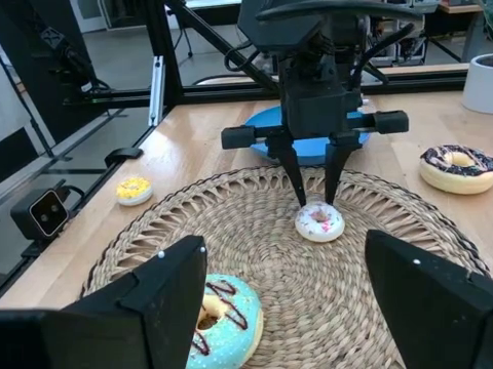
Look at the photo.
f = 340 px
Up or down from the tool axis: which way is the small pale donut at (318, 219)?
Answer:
Move the gripper down.
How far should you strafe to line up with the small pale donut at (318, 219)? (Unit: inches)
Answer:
Probably 2.0 inches to the right.
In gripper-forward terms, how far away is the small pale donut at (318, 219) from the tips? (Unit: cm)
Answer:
20.8 centimeters forward.
